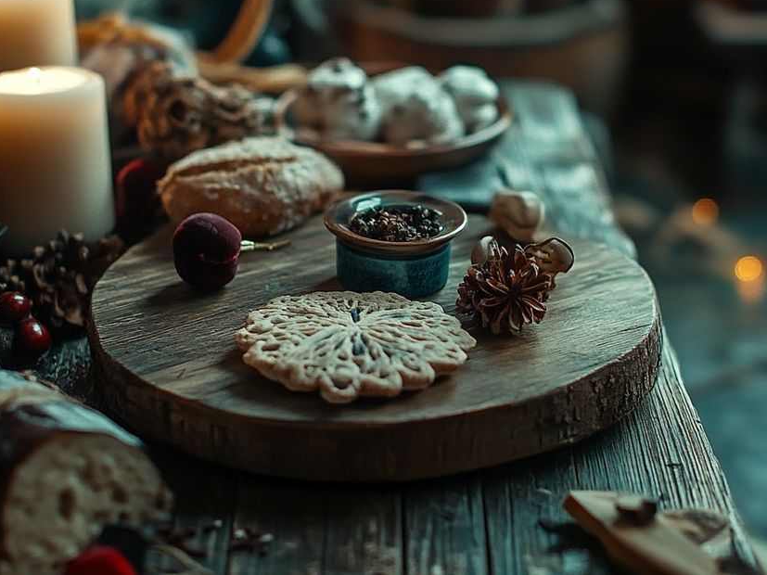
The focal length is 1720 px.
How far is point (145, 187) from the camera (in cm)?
113.2
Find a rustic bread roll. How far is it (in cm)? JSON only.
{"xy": [252, 185], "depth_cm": 107.7}
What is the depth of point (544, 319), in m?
0.98
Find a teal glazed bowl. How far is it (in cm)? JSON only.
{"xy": [393, 255], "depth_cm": 99.0}
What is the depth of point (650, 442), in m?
0.94
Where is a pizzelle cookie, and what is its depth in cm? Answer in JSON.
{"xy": [352, 343], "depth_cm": 92.0}
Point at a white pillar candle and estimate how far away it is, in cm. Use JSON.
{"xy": [46, 154], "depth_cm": 105.2}
